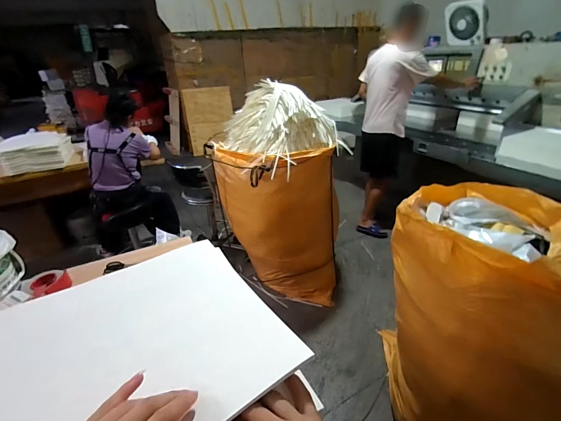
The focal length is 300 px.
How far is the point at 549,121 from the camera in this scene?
2.056m

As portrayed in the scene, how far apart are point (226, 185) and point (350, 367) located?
1.237 metres

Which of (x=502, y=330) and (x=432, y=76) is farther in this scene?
(x=432, y=76)

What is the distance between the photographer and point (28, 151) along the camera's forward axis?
2181 mm

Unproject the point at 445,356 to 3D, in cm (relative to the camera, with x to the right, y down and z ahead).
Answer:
(55.5, 49.1, 100.9)

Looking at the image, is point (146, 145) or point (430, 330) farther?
point (146, 145)

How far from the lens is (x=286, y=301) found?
2.056 metres

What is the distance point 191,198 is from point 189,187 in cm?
8.5

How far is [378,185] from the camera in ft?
8.799

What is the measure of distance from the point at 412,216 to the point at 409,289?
29.7cm

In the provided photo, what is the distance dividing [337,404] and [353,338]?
1.301 ft

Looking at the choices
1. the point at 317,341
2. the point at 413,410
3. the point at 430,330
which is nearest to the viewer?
the point at 430,330

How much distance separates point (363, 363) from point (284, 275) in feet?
2.259

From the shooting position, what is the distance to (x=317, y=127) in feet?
5.752

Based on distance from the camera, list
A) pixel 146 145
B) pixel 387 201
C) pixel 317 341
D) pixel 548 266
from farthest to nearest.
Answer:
pixel 387 201 > pixel 146 145 > pixel 317 341 > pixel 548 266

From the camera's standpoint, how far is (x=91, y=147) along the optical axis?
1.977m

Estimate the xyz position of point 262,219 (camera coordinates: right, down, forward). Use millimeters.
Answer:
(-105, 50, 1768)

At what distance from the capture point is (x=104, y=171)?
1987 mm

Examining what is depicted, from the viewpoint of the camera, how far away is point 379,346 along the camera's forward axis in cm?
171.3

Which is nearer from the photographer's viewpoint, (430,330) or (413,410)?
(430,330)

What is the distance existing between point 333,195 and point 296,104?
1.957 feet

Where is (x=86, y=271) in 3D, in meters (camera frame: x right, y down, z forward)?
(-0.753, 0.235, 1.167)

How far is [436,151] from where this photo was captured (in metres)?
2.331
